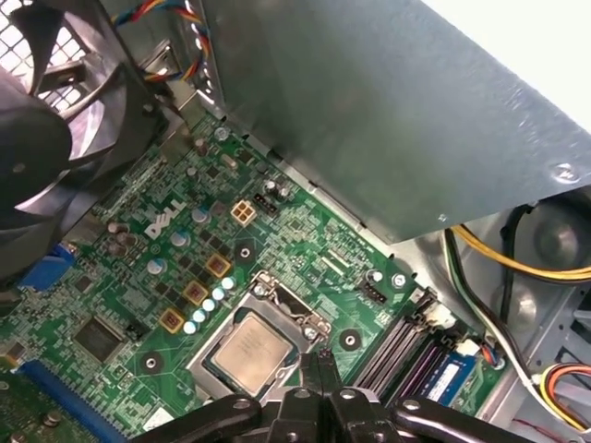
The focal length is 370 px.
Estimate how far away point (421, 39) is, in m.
0.08
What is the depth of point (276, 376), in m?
0.19
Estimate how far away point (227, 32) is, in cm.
14.2
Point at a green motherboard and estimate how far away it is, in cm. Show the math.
Position in the image: (210, 216)
Edges: (113, 425), (305, 191)
Size in pixels = √((305 − 113)² + (425 − 191)²) = 303 px
Actual size ≈ 16.0 cm
Depth = focal length × actual size ÷ size in pixels = 370 × 16.0 ÷ 303 = 19.5 cm
